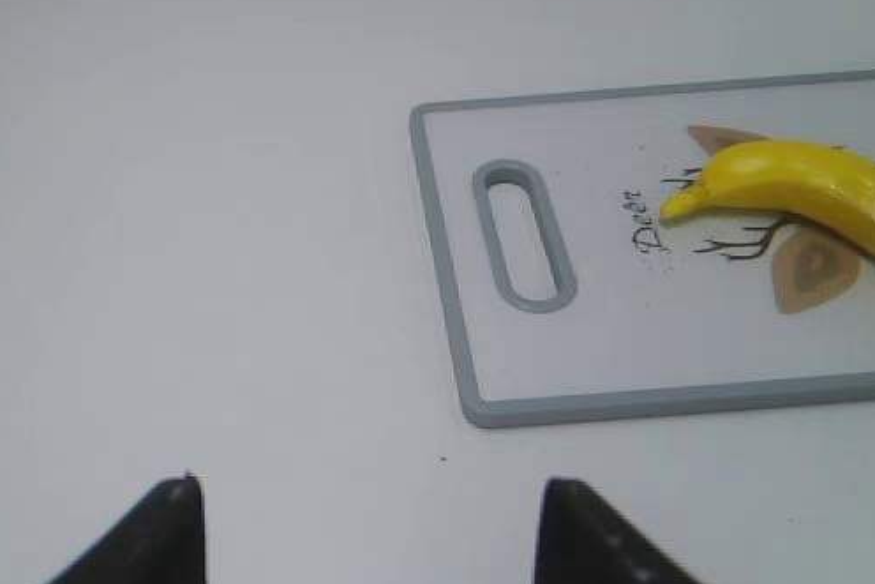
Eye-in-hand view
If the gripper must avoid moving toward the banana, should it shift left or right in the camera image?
left
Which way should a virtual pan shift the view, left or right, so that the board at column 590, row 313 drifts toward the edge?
left
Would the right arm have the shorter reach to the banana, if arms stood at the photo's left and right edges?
yes
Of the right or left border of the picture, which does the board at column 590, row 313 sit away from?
left
